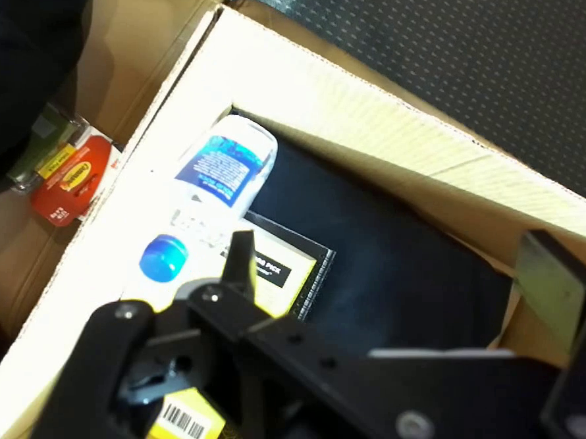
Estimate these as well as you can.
closest to lens, the round blue cap or the bottle: round blue cap
the bottle span across (centimeters): 5.7
width (the round blue cap) (centimeters): 2.7
